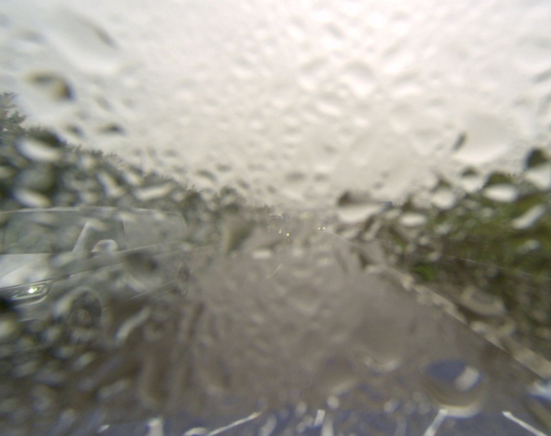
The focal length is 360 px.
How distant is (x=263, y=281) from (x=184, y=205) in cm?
4292

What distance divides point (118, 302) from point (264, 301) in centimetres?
319

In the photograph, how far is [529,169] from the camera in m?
50.6

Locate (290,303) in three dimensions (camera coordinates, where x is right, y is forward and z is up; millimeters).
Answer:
(371, 7598, -1818)

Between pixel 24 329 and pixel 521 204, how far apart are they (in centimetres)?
6292

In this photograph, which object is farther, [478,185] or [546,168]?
[478,185]

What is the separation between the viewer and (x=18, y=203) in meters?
27.1

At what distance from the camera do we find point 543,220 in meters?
5.17

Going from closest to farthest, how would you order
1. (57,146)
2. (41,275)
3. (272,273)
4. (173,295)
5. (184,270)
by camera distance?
1. (41,275)
2. (173,295)
3. (184,270)
4. (272,273)
5. (57,146)

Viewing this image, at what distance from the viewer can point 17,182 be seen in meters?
26.5

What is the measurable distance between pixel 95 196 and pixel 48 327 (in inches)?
1372

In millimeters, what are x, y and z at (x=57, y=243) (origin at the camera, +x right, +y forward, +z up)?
(-3394, 6289, -424)

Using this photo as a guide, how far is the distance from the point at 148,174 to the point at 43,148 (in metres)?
15.7

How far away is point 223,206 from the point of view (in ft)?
239

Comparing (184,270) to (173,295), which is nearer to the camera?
(173,295)

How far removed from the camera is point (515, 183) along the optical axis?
5680cm

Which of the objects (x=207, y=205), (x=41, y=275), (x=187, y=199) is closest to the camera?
(x=41, y=275)

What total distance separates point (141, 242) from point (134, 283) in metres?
0.82

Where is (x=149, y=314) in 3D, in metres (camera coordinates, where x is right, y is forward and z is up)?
(-2.10, 6.50, -1.67)

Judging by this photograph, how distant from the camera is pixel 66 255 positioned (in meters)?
5.15

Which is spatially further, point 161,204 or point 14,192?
point 161,204

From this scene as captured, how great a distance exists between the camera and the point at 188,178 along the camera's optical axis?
56.9m

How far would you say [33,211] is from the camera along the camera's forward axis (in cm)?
2562
